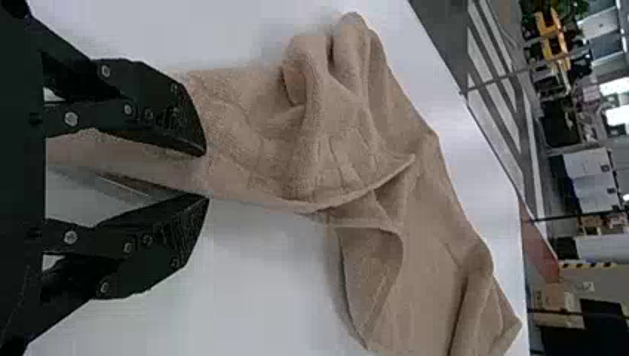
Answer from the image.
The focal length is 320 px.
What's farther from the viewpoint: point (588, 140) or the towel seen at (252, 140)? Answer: point (588, 140)
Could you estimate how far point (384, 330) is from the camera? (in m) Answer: approximately 0.30 m
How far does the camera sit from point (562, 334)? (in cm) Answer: approximately 349 cm
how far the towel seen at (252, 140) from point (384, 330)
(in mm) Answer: approximately 213 mm
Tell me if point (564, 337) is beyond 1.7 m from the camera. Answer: yes
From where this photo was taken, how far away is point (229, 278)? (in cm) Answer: approximately 21 cm
